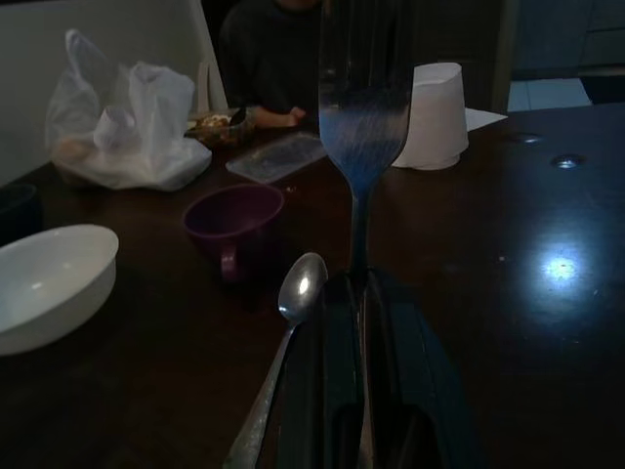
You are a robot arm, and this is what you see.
What depth does the camera see pixel (490,434) at? Round it.

About 9 inches.

Could you estimate how far pixel (302,359) is from the camera? Round it.

About 3 inches.

Checking: how far is pixel (281,301) from my camera right now? Round it.

About 13 inches.

What's the z-distance of pixel (105,138) from the camera? Round it.

About 22 inches.

What's the distance to pixel (68,317) from the camera position? Round it.

About 12 inches.

What's the camera's distance to pixel (607,223)? Round it.

About 14 inches.

